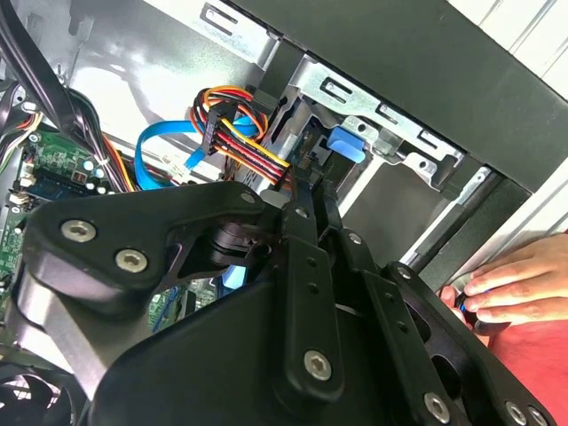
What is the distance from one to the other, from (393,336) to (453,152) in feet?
0.32

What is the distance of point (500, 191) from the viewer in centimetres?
15.6

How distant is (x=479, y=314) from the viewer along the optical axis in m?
0.39

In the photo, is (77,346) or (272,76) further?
(272,76)

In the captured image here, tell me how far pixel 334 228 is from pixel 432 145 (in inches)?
2.19

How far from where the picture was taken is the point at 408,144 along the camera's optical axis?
0.513 ft

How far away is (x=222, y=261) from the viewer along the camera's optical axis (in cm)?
11.5

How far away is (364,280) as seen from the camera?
3.99 inches

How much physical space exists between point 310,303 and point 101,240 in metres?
0.05

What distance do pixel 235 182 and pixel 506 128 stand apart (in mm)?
110

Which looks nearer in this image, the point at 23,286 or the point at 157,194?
the point at 23,286

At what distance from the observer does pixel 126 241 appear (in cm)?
7.6

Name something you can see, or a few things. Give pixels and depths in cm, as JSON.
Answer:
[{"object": "blue handle", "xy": [346, 144], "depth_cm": 14.9}]

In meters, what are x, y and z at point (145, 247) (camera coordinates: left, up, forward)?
(0.030, -0.008, 0.077)

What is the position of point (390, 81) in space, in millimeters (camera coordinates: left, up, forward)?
(-38, 46, 125)

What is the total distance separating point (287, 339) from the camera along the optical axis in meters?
0.07

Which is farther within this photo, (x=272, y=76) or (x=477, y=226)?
(x=477, y=226)

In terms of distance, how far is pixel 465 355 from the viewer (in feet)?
0.31
